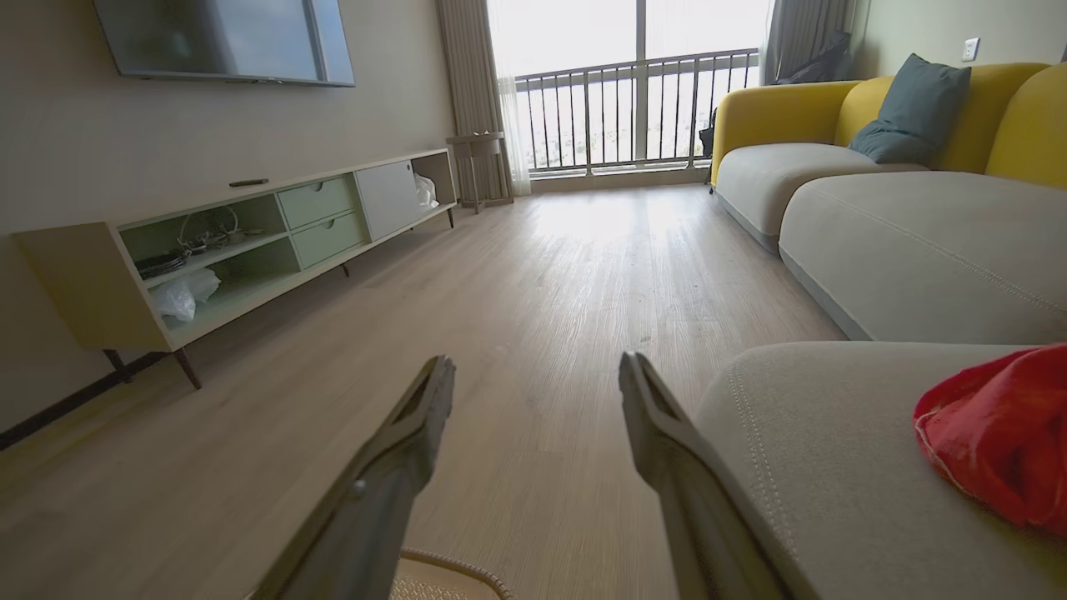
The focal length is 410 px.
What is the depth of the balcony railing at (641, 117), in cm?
282.6
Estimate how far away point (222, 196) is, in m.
1.24
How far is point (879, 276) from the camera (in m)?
0.82
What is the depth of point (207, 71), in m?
1.36
